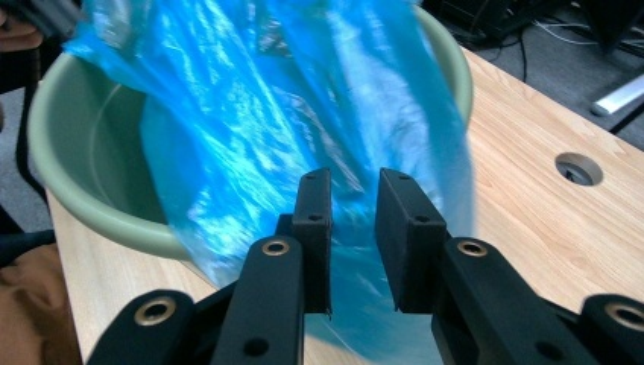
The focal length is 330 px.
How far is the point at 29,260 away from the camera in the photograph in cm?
39.7

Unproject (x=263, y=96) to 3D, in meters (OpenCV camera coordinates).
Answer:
(-0.027, -0.040, 0.156)

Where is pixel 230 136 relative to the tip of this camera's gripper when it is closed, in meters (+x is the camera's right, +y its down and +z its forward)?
(-0.048, -0.026, 0.030)

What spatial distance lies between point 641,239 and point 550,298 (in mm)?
126

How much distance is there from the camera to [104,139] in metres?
0.19

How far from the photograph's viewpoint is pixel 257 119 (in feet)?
0.49

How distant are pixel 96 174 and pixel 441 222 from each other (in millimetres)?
172

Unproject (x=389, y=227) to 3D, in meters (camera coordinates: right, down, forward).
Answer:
(0.018, 0.012, 0.088)

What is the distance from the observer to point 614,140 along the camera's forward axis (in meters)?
0.40

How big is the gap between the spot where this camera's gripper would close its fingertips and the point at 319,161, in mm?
29

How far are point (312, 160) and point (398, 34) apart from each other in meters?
0.08

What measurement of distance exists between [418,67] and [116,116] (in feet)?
0.60

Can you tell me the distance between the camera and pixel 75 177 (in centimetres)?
13.8

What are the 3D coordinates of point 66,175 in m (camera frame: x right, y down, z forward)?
(-0.101, -0.003, 0.129)

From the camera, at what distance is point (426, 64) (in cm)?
15.9

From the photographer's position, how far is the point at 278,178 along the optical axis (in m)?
0.13

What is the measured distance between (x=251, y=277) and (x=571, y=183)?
0.42 meters

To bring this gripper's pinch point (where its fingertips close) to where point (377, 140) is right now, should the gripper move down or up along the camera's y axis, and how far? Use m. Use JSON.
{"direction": "up", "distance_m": 0.024}

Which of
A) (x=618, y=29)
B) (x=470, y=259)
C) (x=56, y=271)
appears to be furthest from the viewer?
(x=618, y=29)

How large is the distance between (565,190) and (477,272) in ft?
1.25

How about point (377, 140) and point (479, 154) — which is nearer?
point (377, 140)

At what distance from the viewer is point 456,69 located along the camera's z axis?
166 millimetres

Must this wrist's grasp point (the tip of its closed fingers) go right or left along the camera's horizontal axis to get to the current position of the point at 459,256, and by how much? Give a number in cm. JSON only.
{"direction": "right", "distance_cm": 1.9}

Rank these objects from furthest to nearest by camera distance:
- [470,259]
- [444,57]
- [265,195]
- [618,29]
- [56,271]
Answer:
1. [618,29]
2. [56,271]
3. [444,57]
4. [265,195]
5. [470,259]

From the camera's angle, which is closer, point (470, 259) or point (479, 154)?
point (470, 259)

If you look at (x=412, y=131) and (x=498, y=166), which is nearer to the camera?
(x=412, y=131)

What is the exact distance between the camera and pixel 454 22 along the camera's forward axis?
1.52 m
